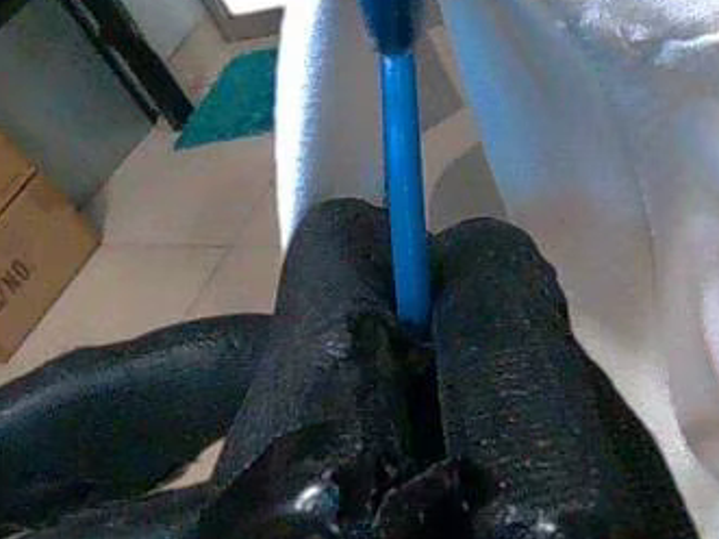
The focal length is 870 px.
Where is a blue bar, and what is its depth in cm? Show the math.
Position in the image: (396, 68)
Edges: (395, 56), (414, 327)
Size in the image = √((414 - 395)² + (327 - 56)²) = 272 px
Physical size ≈ 2.5 cm
Distance from the camera = focal length × physical size / size in the image = 870 × 2.5 / 272 = 8.0 cm
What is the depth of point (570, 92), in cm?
14.0
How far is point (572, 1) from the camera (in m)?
0.129
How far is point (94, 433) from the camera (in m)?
0.160
